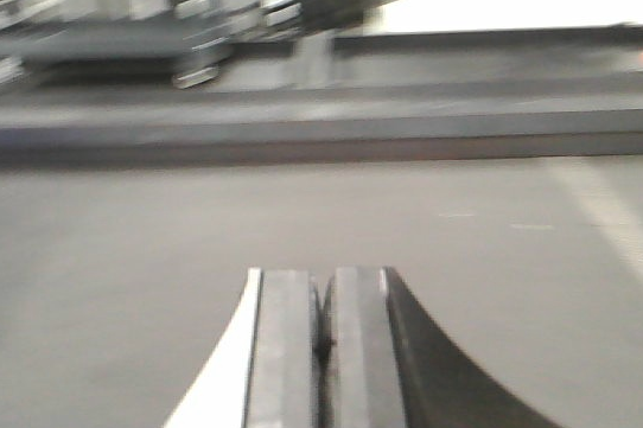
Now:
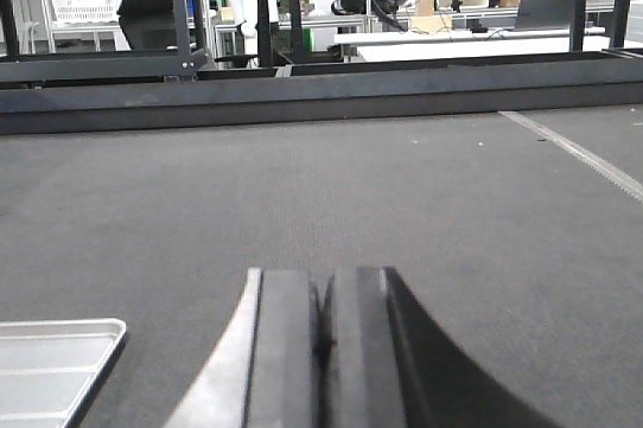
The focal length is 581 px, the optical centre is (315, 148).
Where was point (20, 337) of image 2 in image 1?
out of view
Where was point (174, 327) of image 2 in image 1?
out of view
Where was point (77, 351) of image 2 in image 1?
out of view
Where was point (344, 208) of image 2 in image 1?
hidden
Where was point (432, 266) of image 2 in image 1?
out of view
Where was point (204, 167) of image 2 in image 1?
[224, 251]
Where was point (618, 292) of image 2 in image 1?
out of view
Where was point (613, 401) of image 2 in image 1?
out of view
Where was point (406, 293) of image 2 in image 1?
on the gripper
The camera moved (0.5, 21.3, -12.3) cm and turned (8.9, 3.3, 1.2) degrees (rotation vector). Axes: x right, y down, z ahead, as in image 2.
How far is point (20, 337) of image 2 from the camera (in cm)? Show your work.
Same point in image 1: out of view, so can't triangulate
Estimated depth ≈ 42.3 cm
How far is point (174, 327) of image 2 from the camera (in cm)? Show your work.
Same point in image 1: out of view, so can't triangulate
Estimated depth ≈ 43.4 cm
